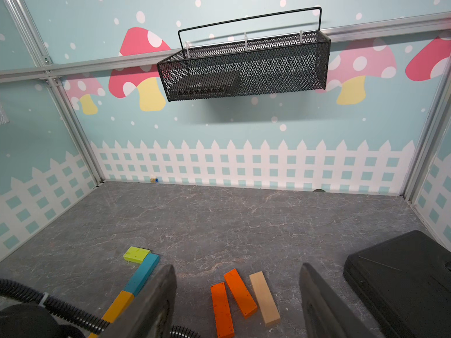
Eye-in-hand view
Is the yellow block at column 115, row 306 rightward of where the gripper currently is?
no
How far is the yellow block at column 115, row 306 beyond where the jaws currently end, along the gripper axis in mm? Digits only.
171
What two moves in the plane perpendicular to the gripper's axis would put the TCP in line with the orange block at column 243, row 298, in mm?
right 10, then down 297
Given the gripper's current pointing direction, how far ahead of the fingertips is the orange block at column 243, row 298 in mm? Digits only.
176
